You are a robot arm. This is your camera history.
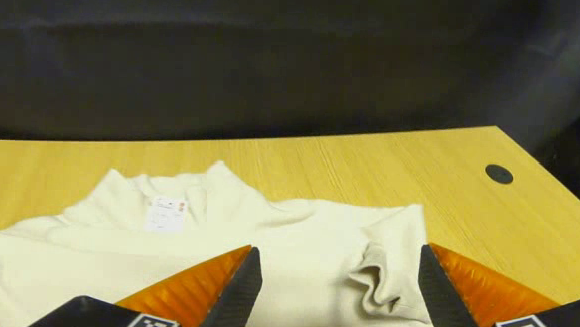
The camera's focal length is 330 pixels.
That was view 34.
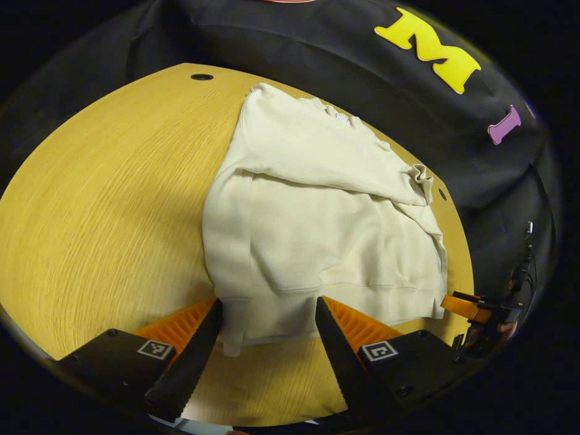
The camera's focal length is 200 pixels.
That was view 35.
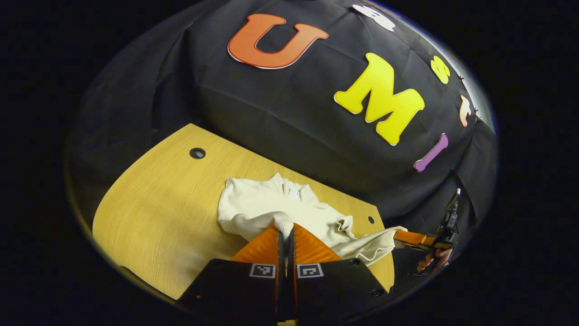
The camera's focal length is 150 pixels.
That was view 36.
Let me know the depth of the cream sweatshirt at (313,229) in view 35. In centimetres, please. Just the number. 17.7
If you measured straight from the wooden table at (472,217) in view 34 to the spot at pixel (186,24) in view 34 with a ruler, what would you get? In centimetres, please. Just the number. 41.3
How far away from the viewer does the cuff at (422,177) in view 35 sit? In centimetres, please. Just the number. 29.7
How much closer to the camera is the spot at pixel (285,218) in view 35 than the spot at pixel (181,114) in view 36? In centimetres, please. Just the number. 28.0
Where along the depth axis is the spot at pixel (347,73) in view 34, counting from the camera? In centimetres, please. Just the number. 38.9
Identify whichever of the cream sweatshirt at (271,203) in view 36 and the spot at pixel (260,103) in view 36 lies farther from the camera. spot at pixel (260,103) in view 36
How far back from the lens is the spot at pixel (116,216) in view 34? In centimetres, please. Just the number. 27.6
